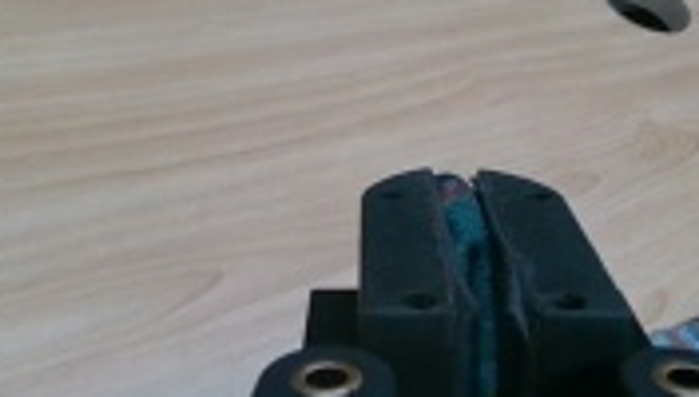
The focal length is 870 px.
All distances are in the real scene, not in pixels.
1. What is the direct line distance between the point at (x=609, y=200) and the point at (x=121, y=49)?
204 mm.
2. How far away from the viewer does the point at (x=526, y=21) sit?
413 mm.
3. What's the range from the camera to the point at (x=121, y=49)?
342 mm.
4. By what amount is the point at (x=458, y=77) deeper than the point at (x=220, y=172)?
63 mm.
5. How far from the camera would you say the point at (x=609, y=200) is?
346 mm.
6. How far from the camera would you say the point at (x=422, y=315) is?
80 mm.
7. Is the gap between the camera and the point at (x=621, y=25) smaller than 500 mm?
Yes.
